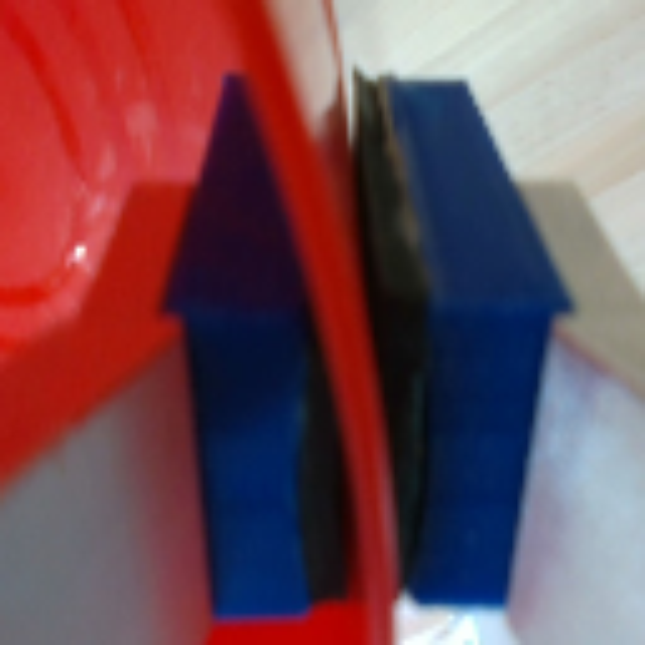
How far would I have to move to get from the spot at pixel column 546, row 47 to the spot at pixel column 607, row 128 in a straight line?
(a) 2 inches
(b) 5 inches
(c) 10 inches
a
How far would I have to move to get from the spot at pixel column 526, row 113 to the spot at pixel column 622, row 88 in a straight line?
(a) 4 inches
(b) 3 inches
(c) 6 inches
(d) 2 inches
d
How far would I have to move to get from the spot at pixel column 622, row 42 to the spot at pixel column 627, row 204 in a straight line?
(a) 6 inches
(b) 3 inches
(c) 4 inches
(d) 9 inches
b
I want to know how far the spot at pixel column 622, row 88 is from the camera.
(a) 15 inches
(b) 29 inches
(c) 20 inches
a
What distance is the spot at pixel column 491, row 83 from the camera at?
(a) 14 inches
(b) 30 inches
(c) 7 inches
a
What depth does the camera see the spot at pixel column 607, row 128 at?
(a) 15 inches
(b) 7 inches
a
